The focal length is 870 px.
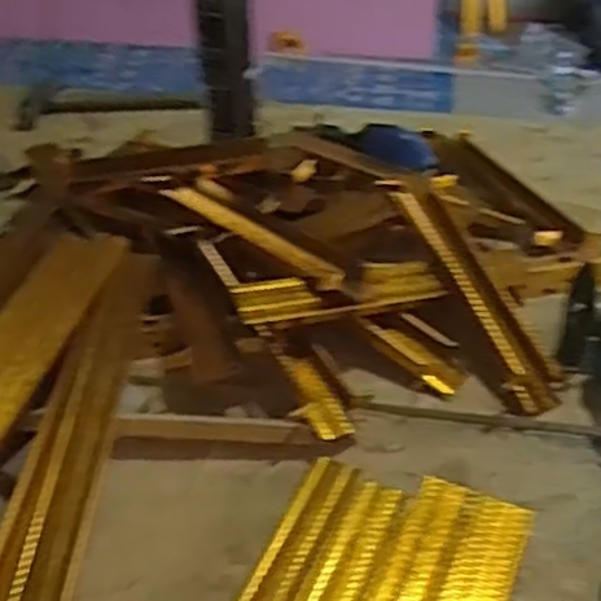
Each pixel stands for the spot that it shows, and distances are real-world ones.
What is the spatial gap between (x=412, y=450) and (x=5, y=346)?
39.4 centimetres

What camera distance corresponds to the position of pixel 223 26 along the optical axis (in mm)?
978

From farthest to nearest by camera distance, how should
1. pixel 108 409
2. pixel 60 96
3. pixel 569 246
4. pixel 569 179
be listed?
1. pixel 60 96
2. pixel 569 179
3. pixel 569 246
4. pixel 108 409

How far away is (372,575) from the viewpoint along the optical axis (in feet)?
2.28

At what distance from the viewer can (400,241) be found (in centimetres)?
99.0

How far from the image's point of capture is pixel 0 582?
2.242 ft

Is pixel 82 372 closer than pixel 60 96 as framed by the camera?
Yes

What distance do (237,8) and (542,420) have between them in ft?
1.79

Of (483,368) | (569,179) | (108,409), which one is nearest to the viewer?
(108,409)

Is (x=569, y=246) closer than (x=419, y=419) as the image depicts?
No

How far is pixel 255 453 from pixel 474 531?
0.21 metres

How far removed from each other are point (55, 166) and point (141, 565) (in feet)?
1.87

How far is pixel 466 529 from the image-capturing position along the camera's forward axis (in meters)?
0.72

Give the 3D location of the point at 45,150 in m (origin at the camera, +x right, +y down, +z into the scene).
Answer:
(-0.327, -0.191, 1.135)

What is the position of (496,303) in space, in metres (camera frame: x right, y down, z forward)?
(0.200, 0.004, 0.889)

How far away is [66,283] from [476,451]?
0.44 metres

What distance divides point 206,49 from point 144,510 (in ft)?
1.72

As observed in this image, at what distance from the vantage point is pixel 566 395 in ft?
2.80

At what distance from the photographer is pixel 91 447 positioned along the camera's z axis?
0.76m

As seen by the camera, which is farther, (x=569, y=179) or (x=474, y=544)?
(x=569, y=179)

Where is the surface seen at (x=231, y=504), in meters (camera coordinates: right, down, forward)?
(-0.063, 0.185, 0.774)

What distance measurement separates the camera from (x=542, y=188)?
115.3 centimetres

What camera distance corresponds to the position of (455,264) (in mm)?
892
